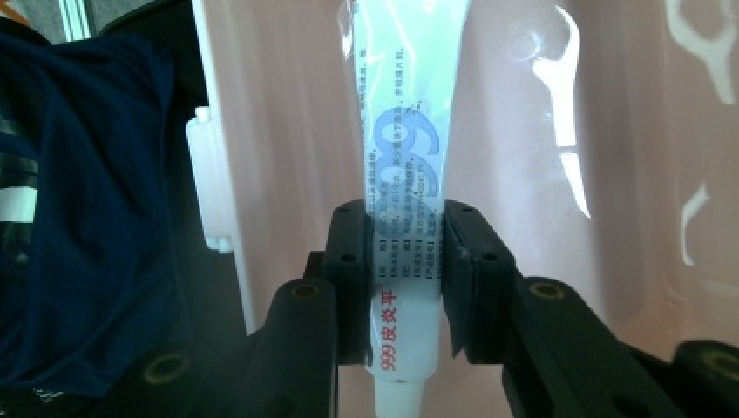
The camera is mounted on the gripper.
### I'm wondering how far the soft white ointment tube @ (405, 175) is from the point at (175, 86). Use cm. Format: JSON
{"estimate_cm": 29.9}

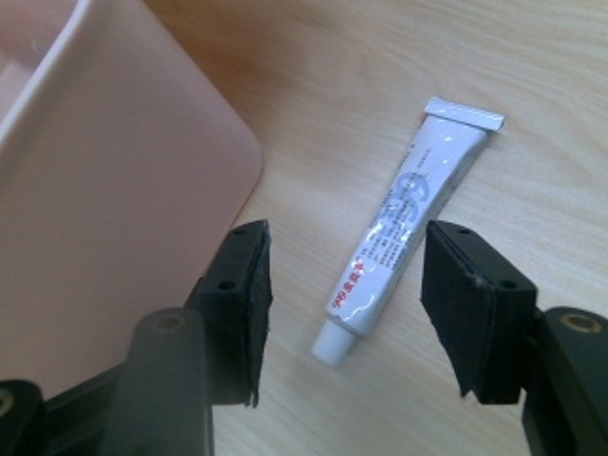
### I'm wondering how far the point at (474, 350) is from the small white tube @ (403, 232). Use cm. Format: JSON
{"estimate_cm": 10.0}

